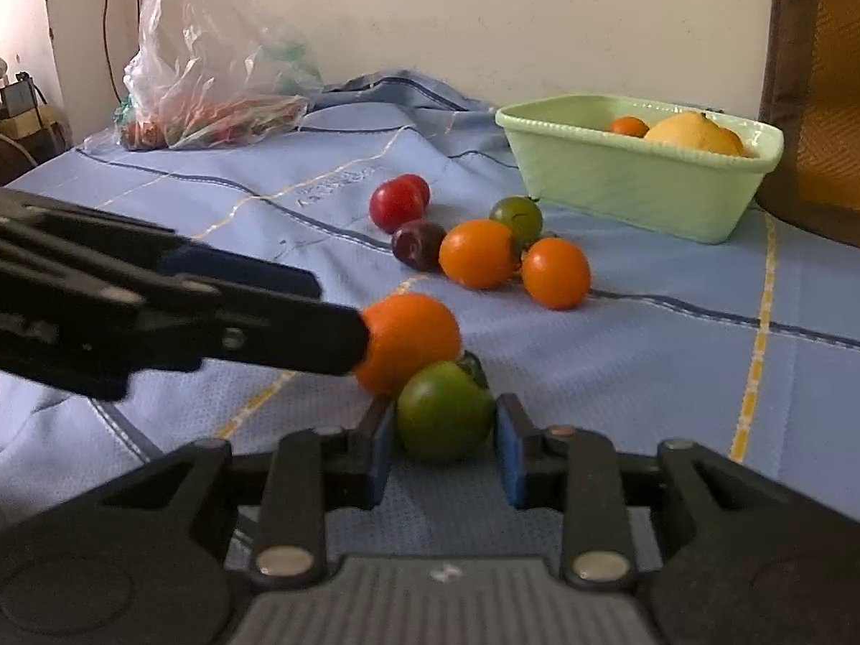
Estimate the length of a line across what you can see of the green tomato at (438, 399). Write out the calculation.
Actual size: about 2.8 cm
Edge pixels: (427, 365), (460, 461)
Apparent size = sqrt((460 - 427)^2 + (461 - 365)^2) = 102 px
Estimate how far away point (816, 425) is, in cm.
14.7
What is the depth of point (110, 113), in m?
0.728
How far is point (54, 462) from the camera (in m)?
0.151
